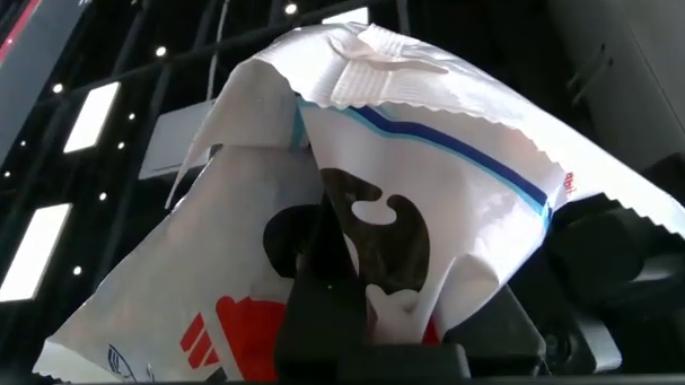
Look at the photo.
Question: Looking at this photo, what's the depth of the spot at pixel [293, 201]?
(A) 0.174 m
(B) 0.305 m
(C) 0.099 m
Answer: C

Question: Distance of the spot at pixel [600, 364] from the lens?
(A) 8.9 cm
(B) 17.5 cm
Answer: B

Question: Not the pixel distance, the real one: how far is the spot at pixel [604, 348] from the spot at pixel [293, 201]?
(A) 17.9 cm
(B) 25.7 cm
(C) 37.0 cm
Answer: A

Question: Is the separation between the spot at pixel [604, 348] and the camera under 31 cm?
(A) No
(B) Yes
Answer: B

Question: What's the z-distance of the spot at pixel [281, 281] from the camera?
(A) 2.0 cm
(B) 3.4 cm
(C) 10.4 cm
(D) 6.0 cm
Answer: C

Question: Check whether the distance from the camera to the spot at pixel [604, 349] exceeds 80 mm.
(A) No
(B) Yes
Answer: B

